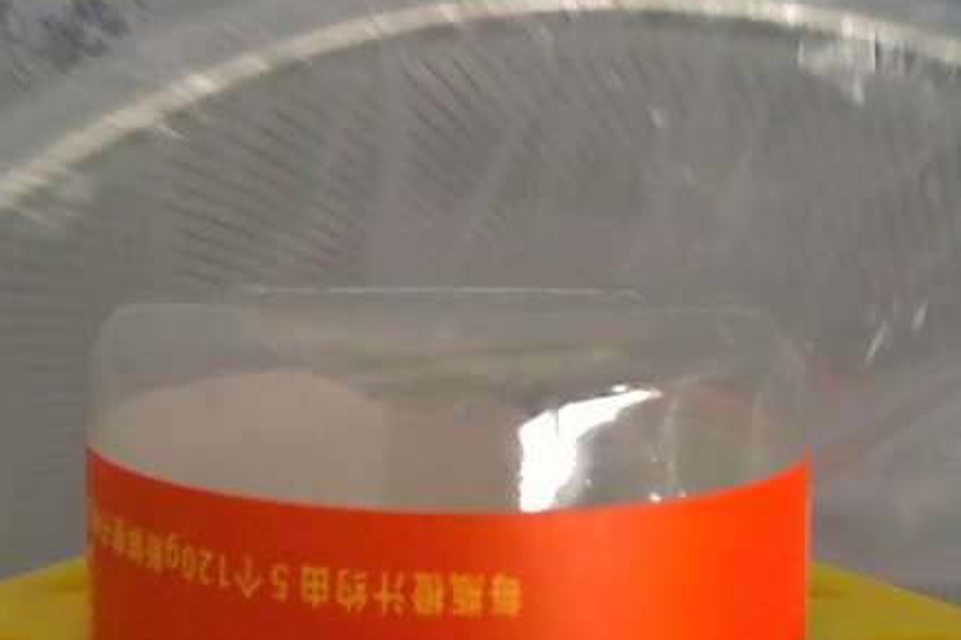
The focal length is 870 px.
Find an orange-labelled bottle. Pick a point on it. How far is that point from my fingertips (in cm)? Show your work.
Where the fingertips would meet: pixel (440, 594), depth: about 9.3 cm
Orange-labelled bottle: pixel (451, 623), depth: about 5.2 cm
Ahead = object depth - fingertip depth = 5.2 - 9.3 = -4.1 cm
Right of the fingertips: about 0.0 cm
Down from the fingertips: about -1.4 cm
Total distance = sqrt(ahead^2 + right^2 + down^2) = sqrt((-4.1)^2 + 0.0^2 + (-1.4)^2) = 4.3 cm
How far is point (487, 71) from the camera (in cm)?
14.1
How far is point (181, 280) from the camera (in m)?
0.14
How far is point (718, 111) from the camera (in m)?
0.15
